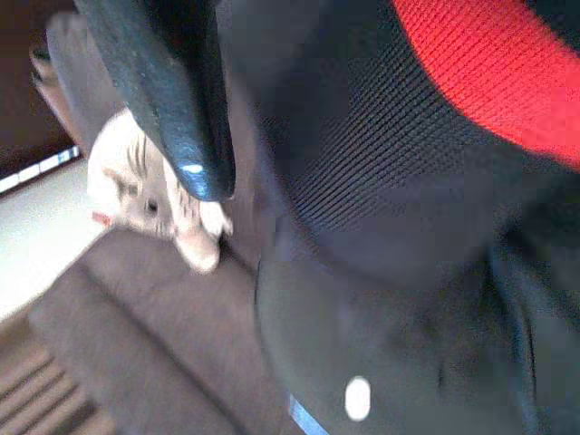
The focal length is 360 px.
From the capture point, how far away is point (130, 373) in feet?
2.429

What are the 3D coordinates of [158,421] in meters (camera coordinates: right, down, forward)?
(-0.267, 0.402, 0.711)

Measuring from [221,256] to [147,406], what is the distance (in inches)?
13.33

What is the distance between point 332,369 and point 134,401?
0.630m

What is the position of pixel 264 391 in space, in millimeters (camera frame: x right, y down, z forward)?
(-53, 343, 718)

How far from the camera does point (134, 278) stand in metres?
0.799

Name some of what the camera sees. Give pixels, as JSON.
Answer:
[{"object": "red band", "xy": [490, 64]}]

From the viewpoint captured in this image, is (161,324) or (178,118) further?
(161,324)

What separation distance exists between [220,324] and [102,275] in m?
0.304

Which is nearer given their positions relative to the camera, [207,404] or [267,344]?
[267,344]

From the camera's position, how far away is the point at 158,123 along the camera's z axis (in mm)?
65

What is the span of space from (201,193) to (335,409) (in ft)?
0.789

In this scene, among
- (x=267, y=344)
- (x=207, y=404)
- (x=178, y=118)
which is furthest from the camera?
(x=207, y=404)

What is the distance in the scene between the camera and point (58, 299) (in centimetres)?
79.7

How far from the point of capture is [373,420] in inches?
9.91

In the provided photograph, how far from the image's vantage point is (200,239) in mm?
762

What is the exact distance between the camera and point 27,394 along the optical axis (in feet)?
2.598

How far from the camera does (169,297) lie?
2.557 feet
